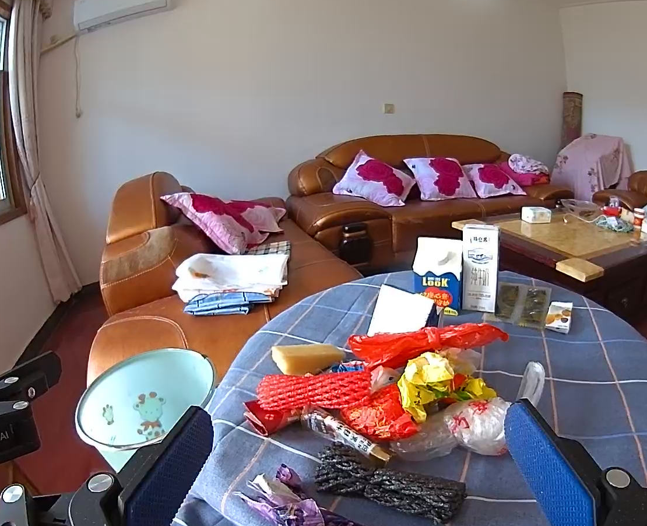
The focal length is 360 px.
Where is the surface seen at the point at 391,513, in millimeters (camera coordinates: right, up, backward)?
(49, -188, -221)

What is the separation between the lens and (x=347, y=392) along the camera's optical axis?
1.017 ft

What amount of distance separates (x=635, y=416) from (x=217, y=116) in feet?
9.41

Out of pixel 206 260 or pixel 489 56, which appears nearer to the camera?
pixel 206 260

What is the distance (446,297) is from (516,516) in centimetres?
35.8

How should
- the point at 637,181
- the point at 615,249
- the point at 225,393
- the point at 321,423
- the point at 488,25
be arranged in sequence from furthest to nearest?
the point at 488,25 > the point at 637,181 > the point at 615,249 > the point at 225,393 > the point at 321,423

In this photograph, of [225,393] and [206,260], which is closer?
[225,393]

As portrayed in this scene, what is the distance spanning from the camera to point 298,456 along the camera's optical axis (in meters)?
0.29

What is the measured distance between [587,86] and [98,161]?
514.5 centimetres

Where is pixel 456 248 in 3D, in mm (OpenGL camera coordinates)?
(196, 25, -512)

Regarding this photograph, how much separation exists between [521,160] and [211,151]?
2.55 m

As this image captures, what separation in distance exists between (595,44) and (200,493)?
16.478ft

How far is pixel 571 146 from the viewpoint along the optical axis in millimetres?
3166

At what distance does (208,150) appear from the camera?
2.59 metres

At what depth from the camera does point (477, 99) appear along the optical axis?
10.306 feet

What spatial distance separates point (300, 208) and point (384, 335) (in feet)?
6.88

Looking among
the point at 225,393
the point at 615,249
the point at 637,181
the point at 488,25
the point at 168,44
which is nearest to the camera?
the point at 225,393

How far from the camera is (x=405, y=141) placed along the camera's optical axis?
9.149ft

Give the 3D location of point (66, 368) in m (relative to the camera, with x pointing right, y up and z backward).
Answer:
(-1.489, -0.541, -1.604)

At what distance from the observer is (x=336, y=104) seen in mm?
2787

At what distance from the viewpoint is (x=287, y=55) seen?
2.54 m

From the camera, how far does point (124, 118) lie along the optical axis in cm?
228.8

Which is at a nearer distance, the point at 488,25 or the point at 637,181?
the point at 637,181
